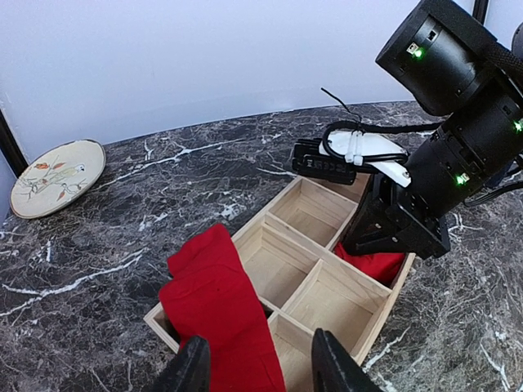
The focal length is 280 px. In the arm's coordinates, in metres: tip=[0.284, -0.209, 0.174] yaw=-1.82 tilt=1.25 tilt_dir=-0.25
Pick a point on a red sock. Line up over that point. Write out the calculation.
Red sock: at (209, 301)
Where the gripper would land: (258, 386)
Offset right in the picture: about -0.038 m
Offset up in the picture: about 0.070 m
Picture right, in the arm's axes = (cos(yaw), sin(yaw)) = (cos(-1.82), sin(-1.82)) = (-0.247, -0.969)
Picture up, in the arm's axes = (-sin(yaw), cos(yaw)) = (0.969, -0.247)
Move = offset right * picture right + offset up * picture up = -0.038 * (-0.247, -0.969) + 0.070 * (0.969, -0.247) = (0.077, 0.020) m
Goal = tip + move = (0.284, -0.209) + (0.077, 0.020) = (0.361, -0.189) m
Length of the move = sqrt(0.077^2 + 0.020^2) = 0.080 m
Lined up already (within 0.02 m)? 0.080 >= 0.02, so no
